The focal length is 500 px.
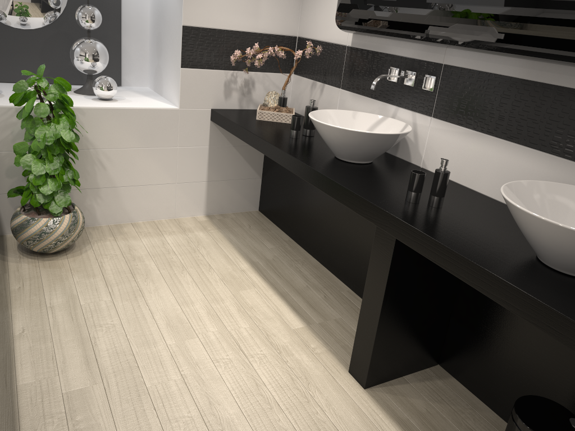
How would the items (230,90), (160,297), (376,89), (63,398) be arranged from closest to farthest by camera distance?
(63,398)
(160,297)
(376,89)
(230,90)

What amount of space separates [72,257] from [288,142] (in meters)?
1.51

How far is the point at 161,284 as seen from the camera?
2905 millimetres

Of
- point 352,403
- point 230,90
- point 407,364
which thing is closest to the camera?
point 352,403

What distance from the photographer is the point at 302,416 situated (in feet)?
6.79

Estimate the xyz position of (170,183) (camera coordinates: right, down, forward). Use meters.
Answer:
(-0.87, -0.11, 3.68)

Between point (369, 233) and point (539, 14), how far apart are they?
4.76ft

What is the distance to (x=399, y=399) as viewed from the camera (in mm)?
2227

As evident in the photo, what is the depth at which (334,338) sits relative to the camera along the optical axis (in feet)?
8.53

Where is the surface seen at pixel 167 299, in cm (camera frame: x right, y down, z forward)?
(-67, 56, 276)

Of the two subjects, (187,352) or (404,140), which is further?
(404,140)

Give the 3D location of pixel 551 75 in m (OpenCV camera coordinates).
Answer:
(1.09, -0.51, 2.07)

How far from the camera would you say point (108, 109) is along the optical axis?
3.28 meters

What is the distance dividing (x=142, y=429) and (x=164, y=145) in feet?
6.89

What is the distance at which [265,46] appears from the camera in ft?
12.0

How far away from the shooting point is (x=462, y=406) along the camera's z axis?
7.33 ft

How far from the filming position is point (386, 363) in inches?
89.6

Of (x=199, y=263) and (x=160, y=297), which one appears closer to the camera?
(x=160, y=297)

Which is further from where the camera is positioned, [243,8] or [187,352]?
[243,8]

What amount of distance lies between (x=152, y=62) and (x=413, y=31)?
2320mm

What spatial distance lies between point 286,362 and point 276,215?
5.38ft

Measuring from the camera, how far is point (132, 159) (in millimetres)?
3476

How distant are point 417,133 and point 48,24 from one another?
9.14ft
